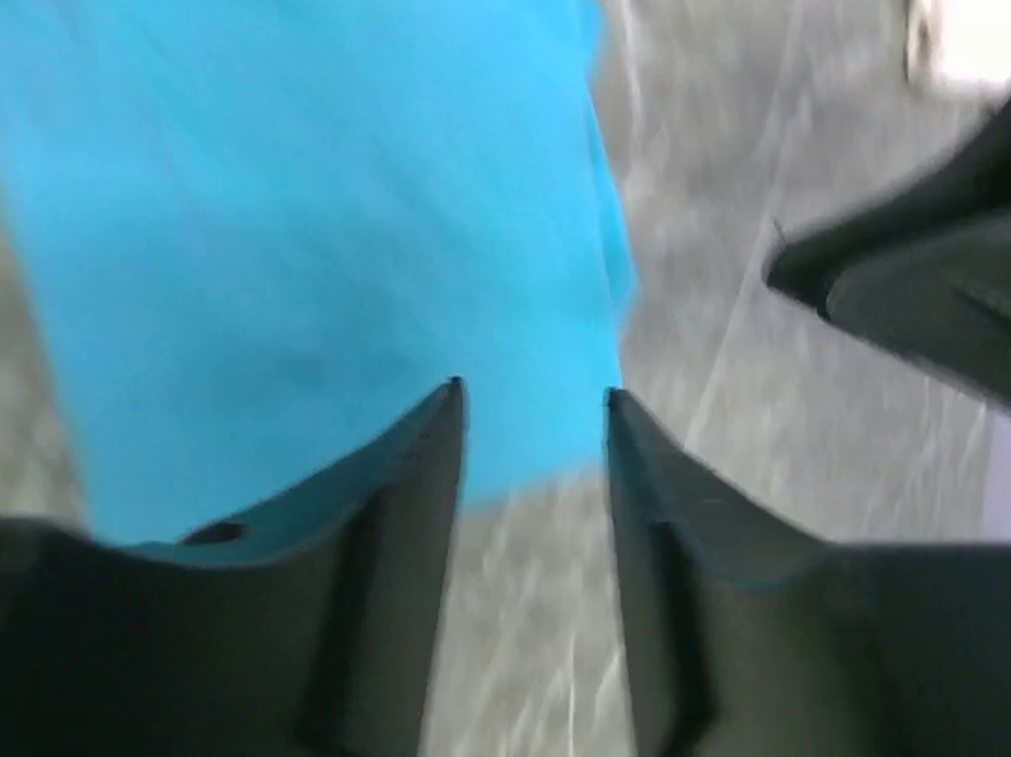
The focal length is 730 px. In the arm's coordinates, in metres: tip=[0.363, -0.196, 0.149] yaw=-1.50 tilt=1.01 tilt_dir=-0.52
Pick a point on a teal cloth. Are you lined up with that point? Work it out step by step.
Teal cloth: at (301, 187)
Where the gripper would land if lowered straight down: (291, 333)
Offset right in the picture ≈ 0.005 m
Offset up in the picture ≈ 0.050 m
Picture right, in the arm's axes = (cos(yaw), sin(yaw)) = (cos(-1.50), sin(-1.50)) = (0.071, -0.997)
Picture up, in the arm's axes = (-sin(yaw), cos(yaw)) = (0.997, 0.071)
Move = offset right · picture right + offset up · picture up = 0.005 · (0.071, -0.997) + 0.050 · (0.997, 0.071) = (0.050, -0.001) m
Goal = tip + move = (0.363, -0.196) + (0.050, -0.001) = (0.413, -0.197) m
Length of the move = √(0.050² + (-0.001)²) = 0.050 m
Lined up (within 0.02 m)? 0.050 ≥ 0.02, so no
